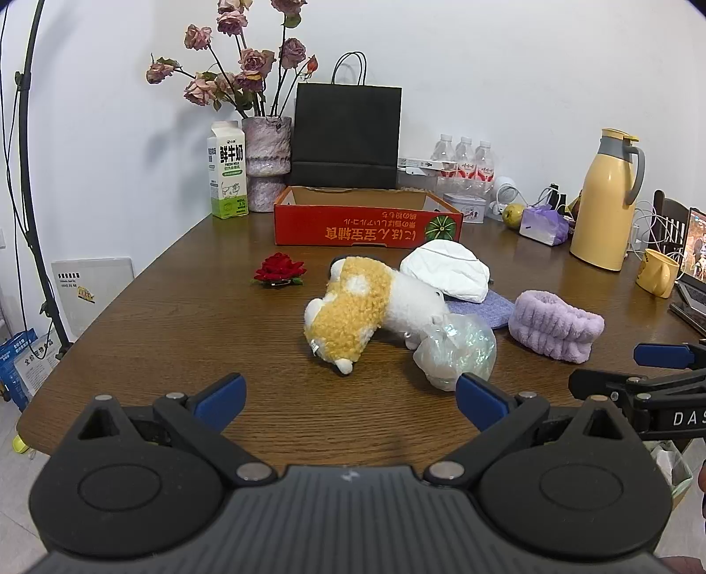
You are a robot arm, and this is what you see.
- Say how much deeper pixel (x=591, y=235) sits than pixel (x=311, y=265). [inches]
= 3.5
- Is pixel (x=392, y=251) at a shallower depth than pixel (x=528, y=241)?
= yep
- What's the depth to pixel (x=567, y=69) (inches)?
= 28.1
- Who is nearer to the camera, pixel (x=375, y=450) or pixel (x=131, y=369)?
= pixel (x=375, y=450)
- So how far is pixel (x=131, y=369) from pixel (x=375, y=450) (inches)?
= 8.8
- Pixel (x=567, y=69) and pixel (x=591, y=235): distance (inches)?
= 26.0
